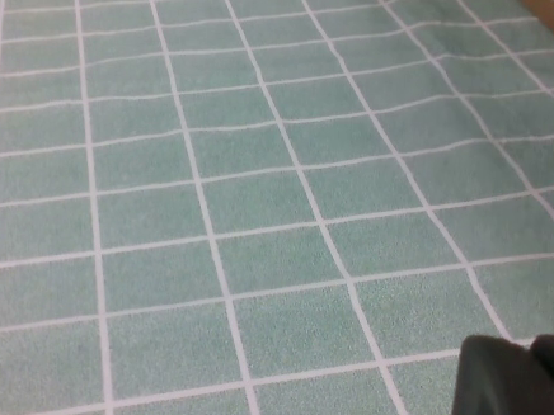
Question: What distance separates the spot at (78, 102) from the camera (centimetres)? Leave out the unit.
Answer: 40.3

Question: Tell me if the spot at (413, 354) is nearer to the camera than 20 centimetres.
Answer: no

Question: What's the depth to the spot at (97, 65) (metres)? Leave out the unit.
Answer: 0.434

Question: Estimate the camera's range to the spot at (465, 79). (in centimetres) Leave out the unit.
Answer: 42.3

